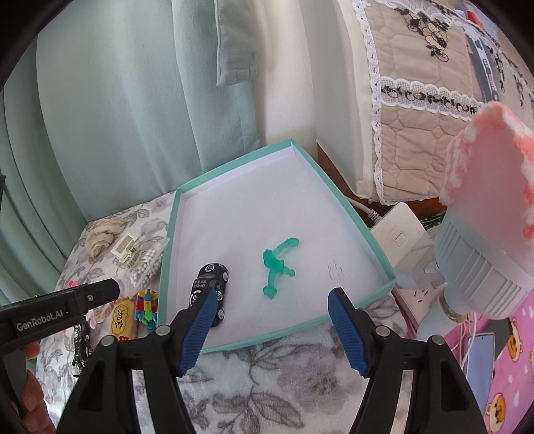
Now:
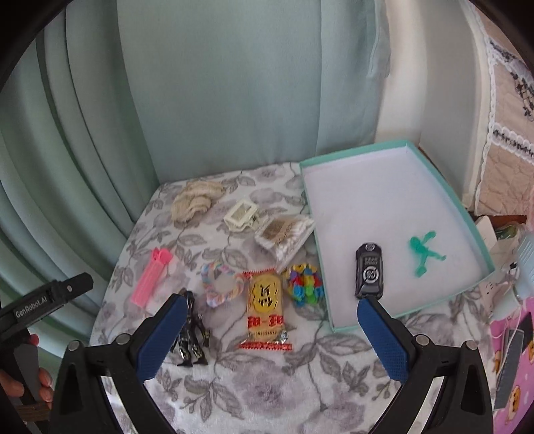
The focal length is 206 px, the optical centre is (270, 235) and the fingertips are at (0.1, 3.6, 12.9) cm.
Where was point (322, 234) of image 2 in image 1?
[180, 259]
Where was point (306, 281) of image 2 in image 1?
[144, 306]
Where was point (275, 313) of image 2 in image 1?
[123, 335]
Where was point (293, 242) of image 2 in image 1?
[143, 270]
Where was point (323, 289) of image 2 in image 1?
[161, 315]
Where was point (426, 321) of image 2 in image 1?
[288, 354]
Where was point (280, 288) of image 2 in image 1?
[131, 313]
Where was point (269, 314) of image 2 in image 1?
[119, 335]
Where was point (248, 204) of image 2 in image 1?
[130, 236]
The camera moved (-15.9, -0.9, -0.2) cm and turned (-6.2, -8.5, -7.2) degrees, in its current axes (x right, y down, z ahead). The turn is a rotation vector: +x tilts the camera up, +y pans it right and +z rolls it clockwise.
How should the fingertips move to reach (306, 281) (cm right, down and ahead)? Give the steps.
In image 1: (144, 306)
Lens distortion: too large to triangulate
Estimated depth ≈ 21.8 cm
Right of the camera ≈ 4.0 cm
Down from the camera ≈ 5.0 cm
From the fingertips = (right, down, depth) - fingertips = (4.0, 5.0, 21.8) - (0.1, 3.6, 12.9) = (3.9, 1.4, 8.9) cm
Would closing now pinch that exact spot? no
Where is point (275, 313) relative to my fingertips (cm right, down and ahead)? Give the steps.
In image 1: (123, 335)
Lens distortion: too large to triangulate
Estimated depth ≈ 20.8 cm
Right of the camera ≈ 0.5 cm
Down from the camera ≈ 8.3 cm
From the fingertips = (right, down, depth) - fingertips = (0.5, 8.3, 20.8) - (0.1, 3.6, 12.9) = (0.4, 4.7, 7.9) cm
Would closing now pinch that exact spot? no
